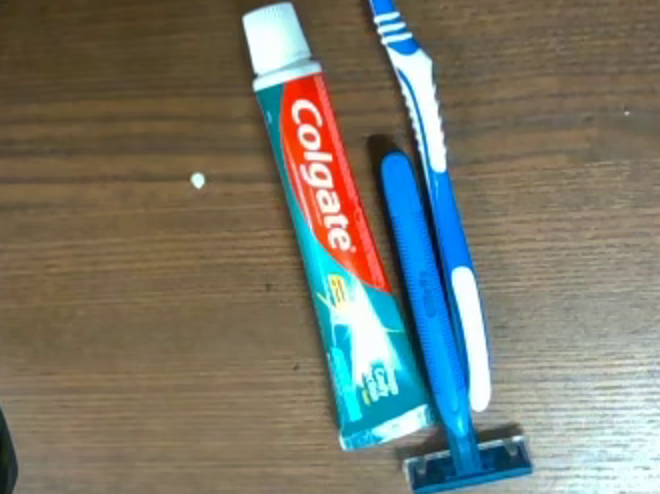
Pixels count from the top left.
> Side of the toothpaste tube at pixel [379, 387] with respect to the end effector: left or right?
right
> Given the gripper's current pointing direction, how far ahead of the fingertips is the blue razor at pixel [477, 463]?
Approximately 8.8 centimeters.
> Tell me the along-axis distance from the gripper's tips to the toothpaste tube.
Around 9.4 centimeters forward.
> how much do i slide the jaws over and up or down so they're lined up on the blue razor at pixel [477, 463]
Jog 5.1 centimeters right and 9.7 centimeters down.
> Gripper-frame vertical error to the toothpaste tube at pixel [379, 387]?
You'd move 7.0 centimeters down.
